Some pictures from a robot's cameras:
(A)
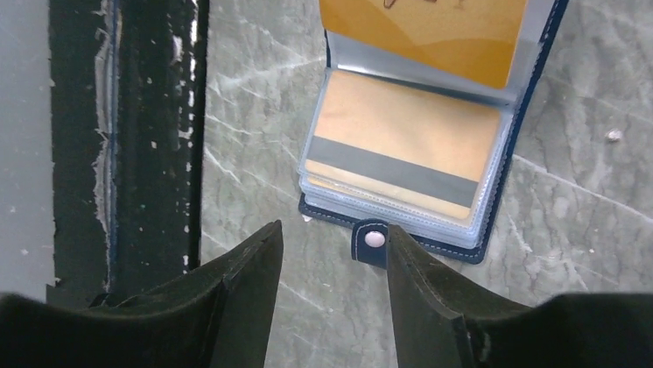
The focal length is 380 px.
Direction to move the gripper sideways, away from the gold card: left.
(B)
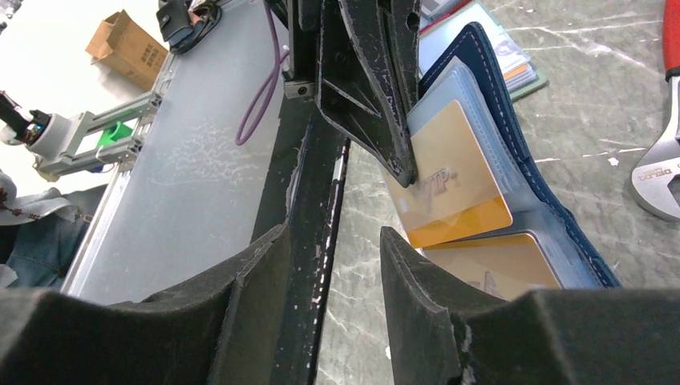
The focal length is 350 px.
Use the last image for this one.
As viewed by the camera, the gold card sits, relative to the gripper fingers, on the right.
